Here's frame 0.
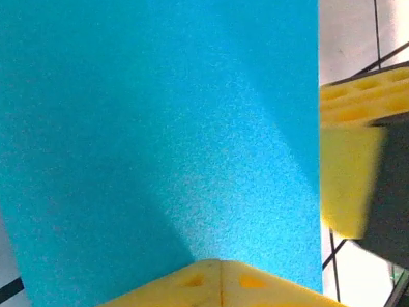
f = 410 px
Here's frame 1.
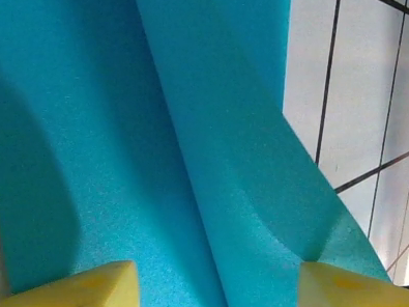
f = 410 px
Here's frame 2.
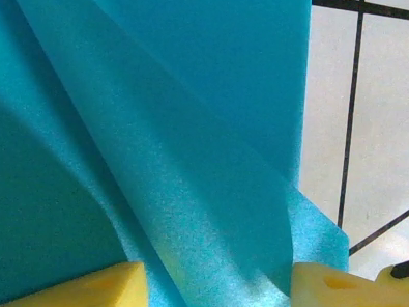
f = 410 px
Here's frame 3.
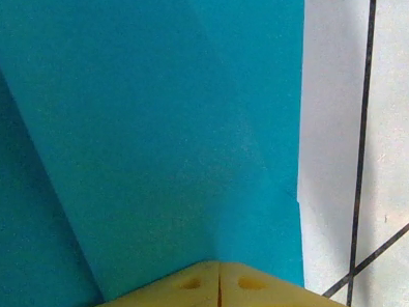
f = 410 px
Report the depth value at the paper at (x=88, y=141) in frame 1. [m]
Approximately 0.088 m

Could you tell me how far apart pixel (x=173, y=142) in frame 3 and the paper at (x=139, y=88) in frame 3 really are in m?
Approximately 0.012 m

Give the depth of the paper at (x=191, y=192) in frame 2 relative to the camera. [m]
Approximately 0.087 m

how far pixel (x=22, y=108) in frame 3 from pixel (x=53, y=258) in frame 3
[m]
Approximately 0.026 m

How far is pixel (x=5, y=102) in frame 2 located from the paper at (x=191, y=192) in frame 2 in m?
Approximately 0.040 m

